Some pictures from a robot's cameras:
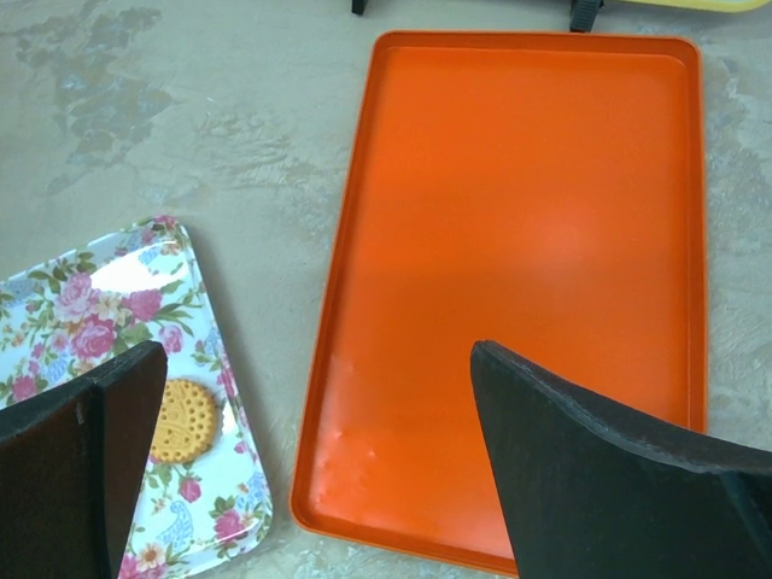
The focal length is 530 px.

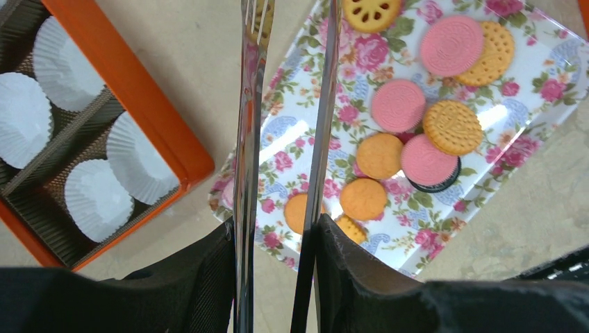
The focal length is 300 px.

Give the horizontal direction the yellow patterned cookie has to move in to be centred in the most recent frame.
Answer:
Left.
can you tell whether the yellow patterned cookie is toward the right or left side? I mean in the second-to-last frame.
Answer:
Left.
